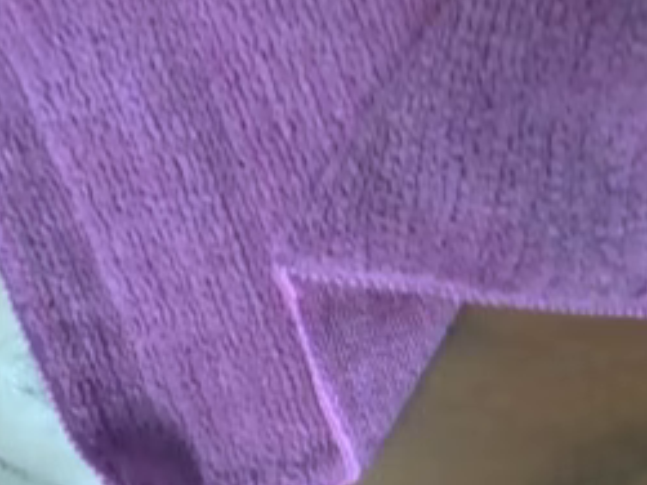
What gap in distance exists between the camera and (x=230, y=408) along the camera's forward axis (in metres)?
0.218

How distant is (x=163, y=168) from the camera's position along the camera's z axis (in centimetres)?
20.7

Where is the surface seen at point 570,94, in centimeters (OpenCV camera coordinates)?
(4.8, -2.9, 17.5)

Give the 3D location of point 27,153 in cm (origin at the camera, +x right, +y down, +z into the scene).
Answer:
(-7.7, -2.3, 21.1)

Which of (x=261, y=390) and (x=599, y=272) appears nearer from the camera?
(x=599, y=272)

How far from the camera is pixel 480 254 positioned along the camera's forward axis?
0.178 m

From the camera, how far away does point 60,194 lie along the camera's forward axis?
0.698ft

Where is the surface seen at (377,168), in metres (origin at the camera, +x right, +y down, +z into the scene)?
(0.011, -0.015, 0.179)

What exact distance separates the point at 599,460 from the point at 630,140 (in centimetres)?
8.2

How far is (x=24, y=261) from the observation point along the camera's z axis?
0.699ft

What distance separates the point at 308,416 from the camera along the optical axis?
0.216m

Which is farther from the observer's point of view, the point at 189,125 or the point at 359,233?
the point at 189,125

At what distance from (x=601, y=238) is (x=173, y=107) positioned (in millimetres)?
102

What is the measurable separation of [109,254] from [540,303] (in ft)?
0.344

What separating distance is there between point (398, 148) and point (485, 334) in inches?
2.33

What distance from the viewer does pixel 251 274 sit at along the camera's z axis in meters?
0.211

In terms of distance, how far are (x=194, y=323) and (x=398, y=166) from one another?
0.232ft

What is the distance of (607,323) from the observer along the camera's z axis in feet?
0.685

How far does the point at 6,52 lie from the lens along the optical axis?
0.676 feet

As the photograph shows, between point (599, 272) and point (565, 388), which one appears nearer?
point (599, 272)

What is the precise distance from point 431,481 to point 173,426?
69mm
